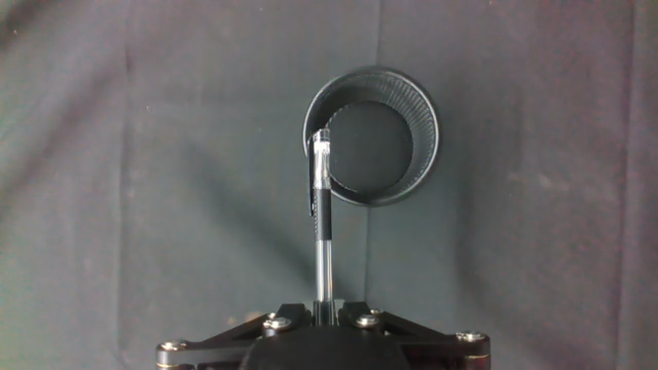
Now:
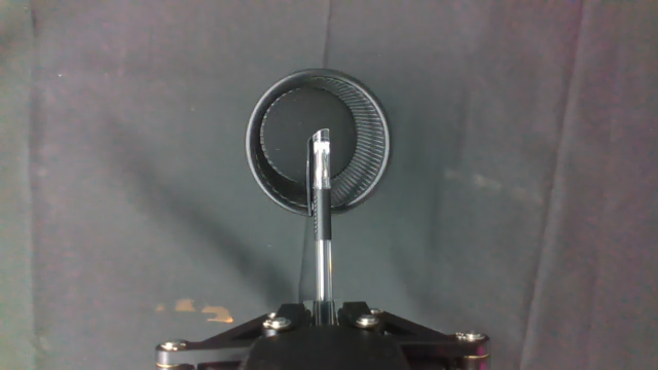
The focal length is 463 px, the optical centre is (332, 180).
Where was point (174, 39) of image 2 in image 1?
[241, 69]
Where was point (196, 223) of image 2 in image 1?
[264, 235]
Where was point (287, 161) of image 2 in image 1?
[346, 172]
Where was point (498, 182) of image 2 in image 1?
[564, 182]
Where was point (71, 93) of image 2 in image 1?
[156, 122]
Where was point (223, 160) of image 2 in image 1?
[287, 175]
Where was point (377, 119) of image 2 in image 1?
[426, 111]
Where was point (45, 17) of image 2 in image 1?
[136, 60]
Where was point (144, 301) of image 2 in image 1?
[217, 313]
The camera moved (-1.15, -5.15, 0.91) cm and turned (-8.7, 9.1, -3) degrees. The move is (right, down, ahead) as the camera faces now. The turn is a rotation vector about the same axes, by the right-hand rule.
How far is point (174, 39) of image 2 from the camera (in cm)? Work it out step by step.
Match in image 1: (241, 69)
Lens distortion: small
Without the rotation = (241, 69) rotated by (8.7, -9.1, 3) degrees = (163, -23)
Parallax in y = -23 − 39 = -62 px
Pixels from centre = -23 − 180 = -203 px
Depth = (focal length × move down − pixels from centre × move ahead) / parallax = (463 × (-5.15) − (-203) × 0.91) / (-62) = (-2384.45 − (-184.73)) / (-62) = -2199.72 / (-62) = 35.5 cm
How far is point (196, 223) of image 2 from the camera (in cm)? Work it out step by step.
Match in image 1: (264, 235)
Lens distortion: small
Without the rotation = (264, 235) rotated by (8.7, -9.1, 3) degrees = (186, 159)
Parallax in y = 159 − 223 = -64 px
Pixels from centre = 159 − 180 = -21 px
Depth = (focal length × move down − pixels from centre × move ahead) / parallax = (463 × (-5.15) − (-21) × 0.91) / (-64) = (-2384.45 − (-19.11)) / (-64) = -2365.34 / (-64) = 37.0 cm
